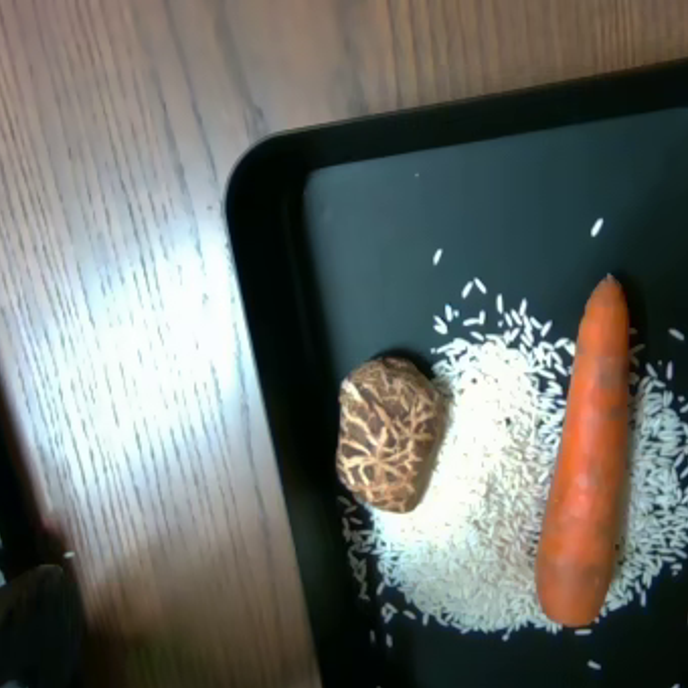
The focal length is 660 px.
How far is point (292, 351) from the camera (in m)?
0.265
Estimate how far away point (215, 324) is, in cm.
28.2
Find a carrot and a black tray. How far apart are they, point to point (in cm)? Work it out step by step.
Carrot: at (589, 486), depth ≈ 24.7 cm
Black tray: at (656, 150), depth ≈ 23.7 cm
Difference across the image ≈ 12.5 cm
Depth difference = 24.7 - 23.7 = 1.0 cm
Total distance = √(difference across the image² + depth difference²) = √(12.5² + 1.0²) = 12.5 cm
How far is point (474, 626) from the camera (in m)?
0.295
